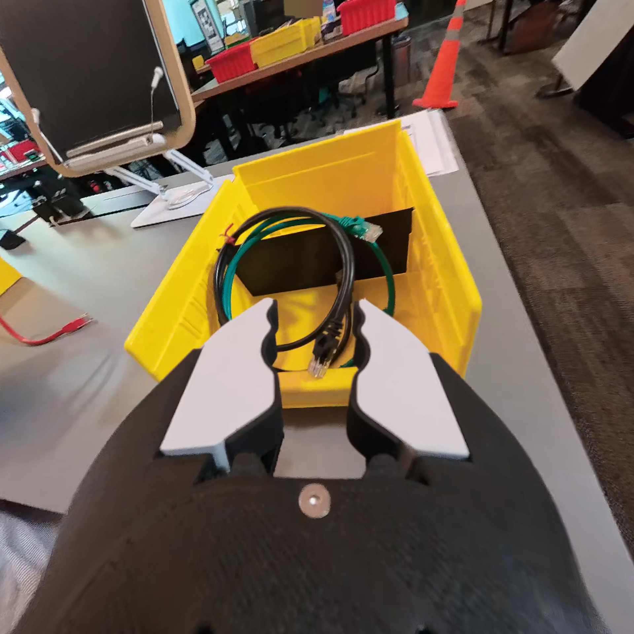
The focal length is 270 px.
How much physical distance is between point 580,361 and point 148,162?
2915 millimetres

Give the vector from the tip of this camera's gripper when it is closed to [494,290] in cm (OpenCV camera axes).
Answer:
(16.6, -1.8, 10.2)

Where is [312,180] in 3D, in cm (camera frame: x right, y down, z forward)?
(-0.6, -17.8, 34.6)

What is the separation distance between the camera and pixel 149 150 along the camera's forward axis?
44.2cm

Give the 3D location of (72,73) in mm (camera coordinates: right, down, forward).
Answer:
(-385, -383, 419)

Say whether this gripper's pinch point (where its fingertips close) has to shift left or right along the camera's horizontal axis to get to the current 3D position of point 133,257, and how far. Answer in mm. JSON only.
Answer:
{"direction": "left", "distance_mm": 344}

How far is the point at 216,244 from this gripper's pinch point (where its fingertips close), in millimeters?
185

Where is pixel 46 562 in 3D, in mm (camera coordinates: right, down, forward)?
(-268, 243, 263)

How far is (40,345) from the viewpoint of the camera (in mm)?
392

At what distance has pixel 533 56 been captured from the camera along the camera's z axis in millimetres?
2657

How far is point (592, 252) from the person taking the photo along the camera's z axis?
1.082 meters

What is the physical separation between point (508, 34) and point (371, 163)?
4.696 metres

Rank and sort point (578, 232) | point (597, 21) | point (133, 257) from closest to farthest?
point (133, 257), point (578, 232), point (597, 21)

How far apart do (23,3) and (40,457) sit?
644 millimetres

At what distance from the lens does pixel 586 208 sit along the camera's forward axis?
123.5cm

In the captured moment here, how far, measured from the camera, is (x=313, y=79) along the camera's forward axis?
1.495 metres

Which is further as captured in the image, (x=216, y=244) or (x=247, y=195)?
(x=247, y=195)

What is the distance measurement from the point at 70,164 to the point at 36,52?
156 mm

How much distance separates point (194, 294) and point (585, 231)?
63.48 inches

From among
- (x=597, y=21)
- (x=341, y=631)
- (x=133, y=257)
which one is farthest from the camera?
(x=597, y=21)

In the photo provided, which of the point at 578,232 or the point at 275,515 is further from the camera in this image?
the point at 578,232

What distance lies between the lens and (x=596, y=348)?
0.862 metres

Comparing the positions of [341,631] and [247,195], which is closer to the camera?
[341,631]

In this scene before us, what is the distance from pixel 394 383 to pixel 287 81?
78.66 inches

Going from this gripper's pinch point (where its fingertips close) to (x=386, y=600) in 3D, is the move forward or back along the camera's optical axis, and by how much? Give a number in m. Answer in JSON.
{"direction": "back", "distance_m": 0.106}

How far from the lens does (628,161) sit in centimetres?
135.2

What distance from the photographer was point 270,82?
5.036 ft
